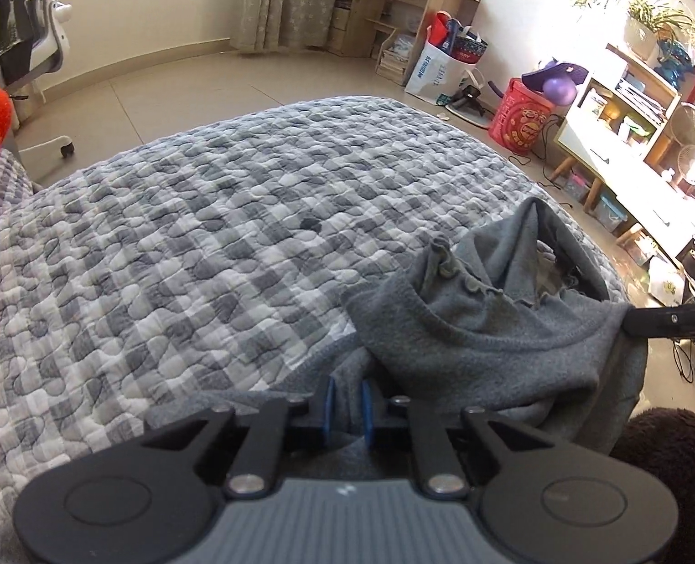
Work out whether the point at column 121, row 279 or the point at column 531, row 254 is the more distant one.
The point at column 531, row 254.
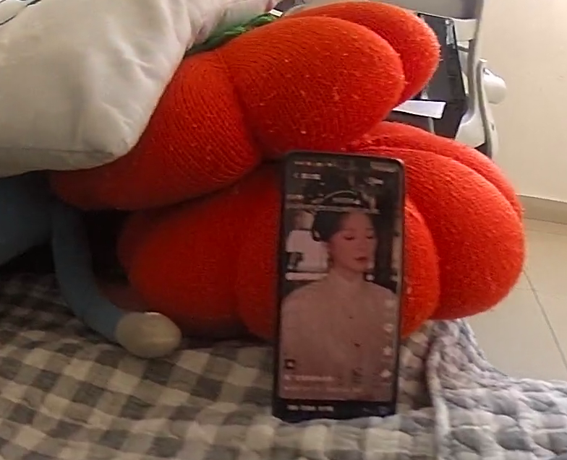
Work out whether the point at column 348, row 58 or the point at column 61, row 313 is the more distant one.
The point at column 61, row 313.
